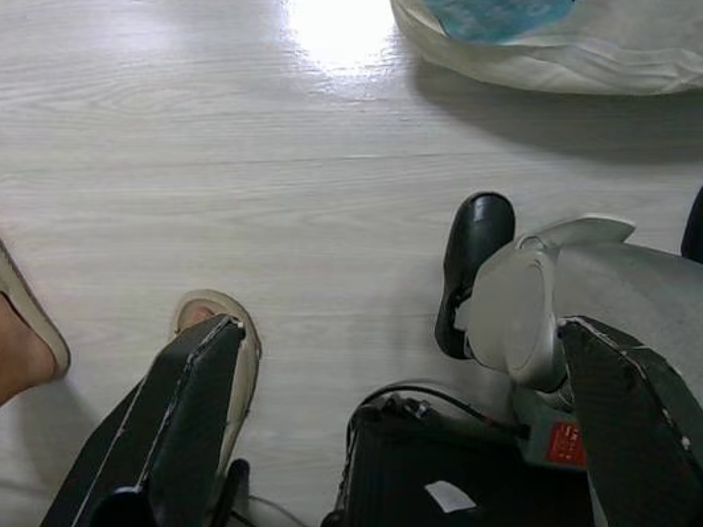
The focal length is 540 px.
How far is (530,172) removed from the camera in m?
0.612

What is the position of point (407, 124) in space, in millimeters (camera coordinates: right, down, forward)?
(64, -157, 611)

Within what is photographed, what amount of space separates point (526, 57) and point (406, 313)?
1.092 feet

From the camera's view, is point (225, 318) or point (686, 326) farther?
point (686, 326)

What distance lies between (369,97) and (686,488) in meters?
0.580

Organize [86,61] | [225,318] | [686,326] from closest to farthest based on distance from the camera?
[225,318], [686,326], [86,61]

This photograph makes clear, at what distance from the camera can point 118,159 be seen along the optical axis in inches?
25.06

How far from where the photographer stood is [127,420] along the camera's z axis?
75 mm

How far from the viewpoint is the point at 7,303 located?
67.5cm

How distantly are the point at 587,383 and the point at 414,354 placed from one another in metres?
0.572

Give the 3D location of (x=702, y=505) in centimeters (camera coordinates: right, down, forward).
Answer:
(4.4, 3.1, 6.5)

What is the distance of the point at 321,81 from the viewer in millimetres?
606

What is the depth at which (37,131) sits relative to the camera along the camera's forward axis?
63.6 centimetres

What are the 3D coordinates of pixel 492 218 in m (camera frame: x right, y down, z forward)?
(0.151, -0.048, 0.575)

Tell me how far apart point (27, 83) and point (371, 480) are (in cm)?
58.2

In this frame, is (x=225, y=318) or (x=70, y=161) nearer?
(x=225, y=318)

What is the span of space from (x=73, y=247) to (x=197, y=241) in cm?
15.0

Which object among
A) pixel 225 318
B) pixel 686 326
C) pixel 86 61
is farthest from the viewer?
pixel 86 61

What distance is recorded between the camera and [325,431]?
687 millimetres

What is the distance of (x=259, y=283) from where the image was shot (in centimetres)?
65.5

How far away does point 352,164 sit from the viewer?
0.621 metres

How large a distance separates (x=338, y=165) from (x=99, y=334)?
1.196 feet

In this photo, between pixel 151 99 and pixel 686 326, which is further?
pixel 151 99
